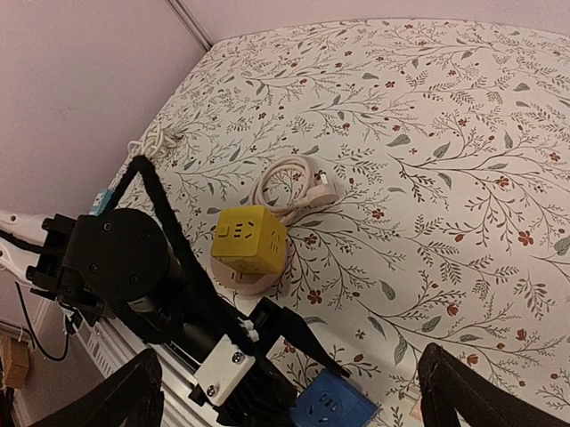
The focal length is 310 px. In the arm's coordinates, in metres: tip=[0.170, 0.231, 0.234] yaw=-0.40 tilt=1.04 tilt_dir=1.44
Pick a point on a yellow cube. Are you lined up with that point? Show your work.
Yellow cube: pixel (250, 239)
Spot straight below the gripper: (385, 369)
Gap right in the image ≈ -0.104 m
Gap up in the image ≈ 0.134 m
Image right, in the arm's axes = (cos(yaw), sin(yaw)) = (cos(-0.40), sin(-0.40)) = (0.921, -0.389)
Image up, in the arm's axes = (-sin(yaw), cos(yaw)) = (0.389, 0.921)
Move = gap right × image right + gap up × image up = -0.104 × (0.921, -0.389) + 0.134 × (0.389, 0.921) = (-0.044, 0.164) m
Target = tip + move = (0.170, 0.231) + (-0.044, 0.164) = (0.126, 0.395) m
Distance to move = √((-0.044)² + 0.164²) = 0.170 m
Lined up (within 0.02 m)? 0.170 ≥ 0.02, so no
